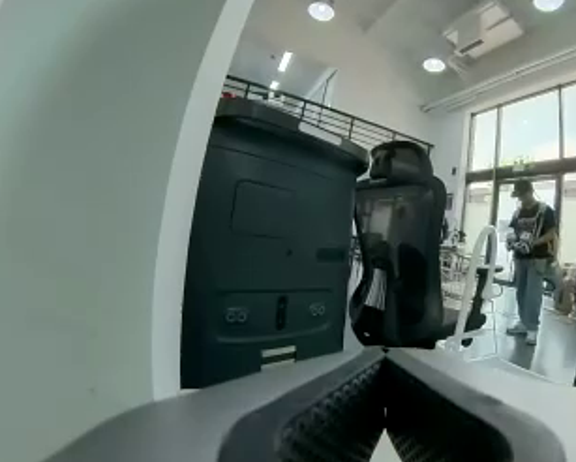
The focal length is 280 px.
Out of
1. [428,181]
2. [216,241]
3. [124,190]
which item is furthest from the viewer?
[428,181]

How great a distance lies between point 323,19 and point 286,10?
82.0cm

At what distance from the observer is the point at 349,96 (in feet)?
19.52

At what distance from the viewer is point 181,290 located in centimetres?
42.2

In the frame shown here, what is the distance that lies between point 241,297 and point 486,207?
611.5cm

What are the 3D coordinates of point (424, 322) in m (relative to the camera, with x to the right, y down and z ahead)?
(0.463, 0.334, 0.895)

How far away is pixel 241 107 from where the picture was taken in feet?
1.91

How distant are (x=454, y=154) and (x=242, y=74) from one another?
17.070ft

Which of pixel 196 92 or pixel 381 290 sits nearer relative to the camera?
pixel 196 92

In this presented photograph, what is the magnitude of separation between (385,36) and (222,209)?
6.91m

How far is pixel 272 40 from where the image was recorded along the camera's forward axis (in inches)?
208.16

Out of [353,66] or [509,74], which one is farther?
[353,66]

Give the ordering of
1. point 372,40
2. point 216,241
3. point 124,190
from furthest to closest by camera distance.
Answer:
point 372,40, point 216,241, point 124,190

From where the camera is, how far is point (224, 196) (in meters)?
0.64

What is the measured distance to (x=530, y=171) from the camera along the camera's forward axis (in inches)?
160.32

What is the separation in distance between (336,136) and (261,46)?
5915 millimetres

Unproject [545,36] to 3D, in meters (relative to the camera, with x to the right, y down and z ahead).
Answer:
(4.580, -3.812, 3.153)

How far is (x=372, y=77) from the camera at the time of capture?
5887 millimetres

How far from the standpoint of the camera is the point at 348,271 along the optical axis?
2.766 feet

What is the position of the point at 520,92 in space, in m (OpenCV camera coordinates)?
(4.603, -2.920, 4.083)

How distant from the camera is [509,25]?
340.9 cm

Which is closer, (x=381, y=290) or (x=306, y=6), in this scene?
(x=381, y=290)

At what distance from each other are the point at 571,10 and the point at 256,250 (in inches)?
262.89
